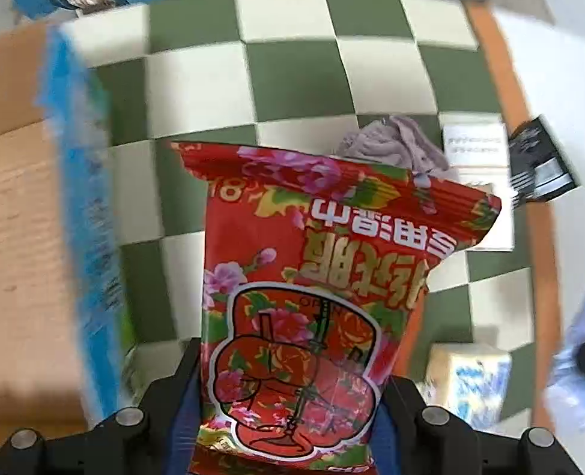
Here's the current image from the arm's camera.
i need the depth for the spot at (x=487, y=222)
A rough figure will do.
about 0.08 m
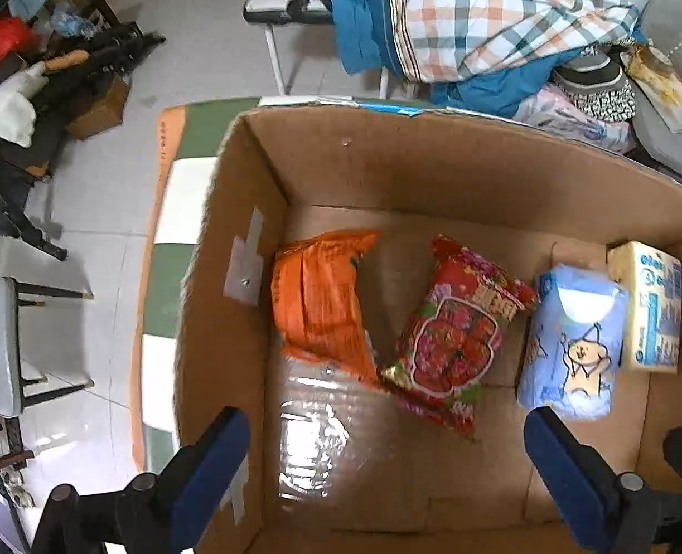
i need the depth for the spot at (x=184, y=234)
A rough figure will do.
about 0.26 m
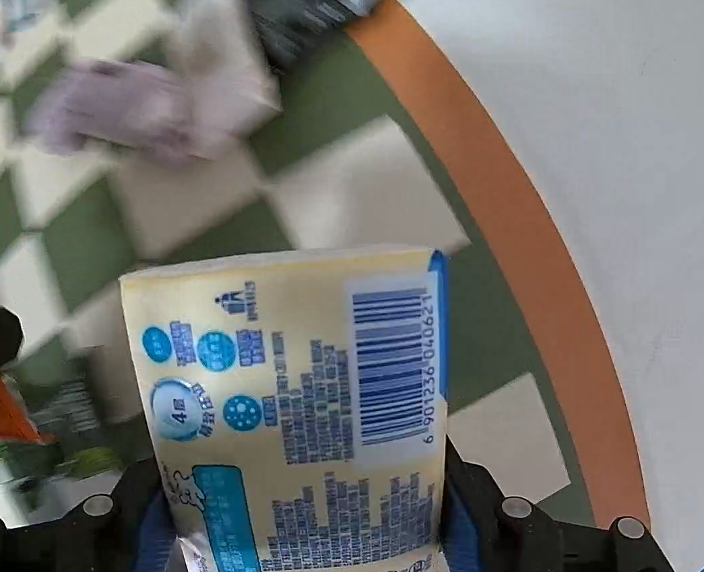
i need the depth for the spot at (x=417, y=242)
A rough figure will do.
about 0.20 m
